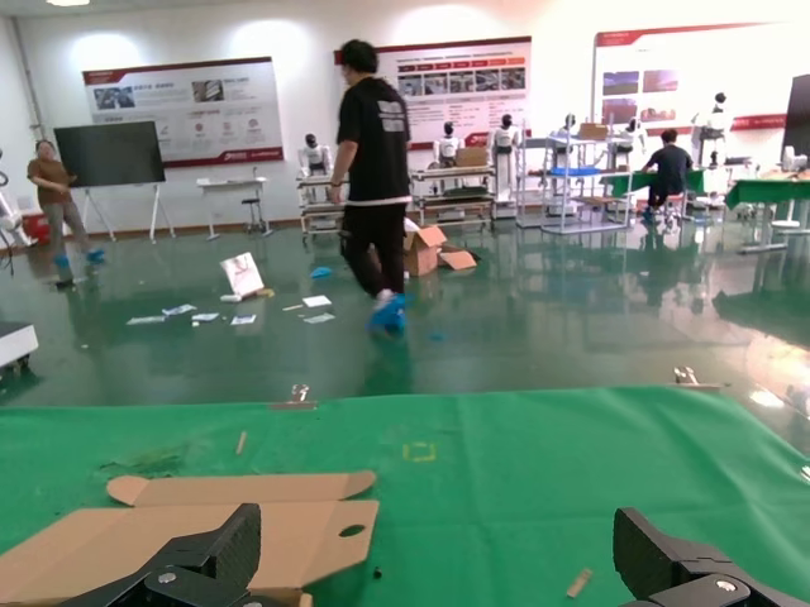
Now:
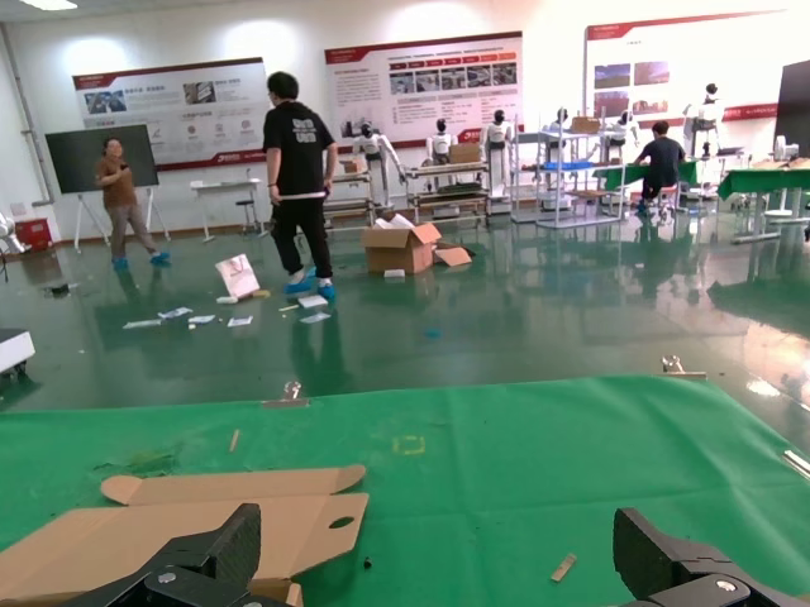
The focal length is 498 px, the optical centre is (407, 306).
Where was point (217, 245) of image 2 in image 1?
[221, 243]
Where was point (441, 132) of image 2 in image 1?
[448, 135]
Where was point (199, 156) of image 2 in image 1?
[206, 153]
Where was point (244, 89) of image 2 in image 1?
[253, 88]
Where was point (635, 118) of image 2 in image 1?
[643, 125]
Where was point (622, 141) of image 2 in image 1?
[629, 148]
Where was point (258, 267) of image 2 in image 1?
[263, 266]
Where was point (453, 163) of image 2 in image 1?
[460, 167]
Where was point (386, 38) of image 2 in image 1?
[395, 40]
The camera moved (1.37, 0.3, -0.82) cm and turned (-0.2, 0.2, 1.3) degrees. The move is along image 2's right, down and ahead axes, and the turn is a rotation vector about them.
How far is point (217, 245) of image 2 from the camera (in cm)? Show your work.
Match in image 1: (221, 243)
Lens distortion: small
Corrected for the turn = (221, 243) rotated by (0.2, -0.2, -1.3) degrees = (218, 245)
Parallax in x = 218 - 217 = 1 px, too small to triangulate
Depth by eye ≈ 667.8 cm
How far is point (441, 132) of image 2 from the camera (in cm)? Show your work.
Match in image 1: (448, 135)
Lens distortion: small
Corrected for the turn = (448, 135) rotated by (0.2, -0.2, -1.3) degrees = (442, 132)
Parallax in x = 442 - 441 = 1 px, too small to triangulate
Depth by eye ≈ 704.5 cm
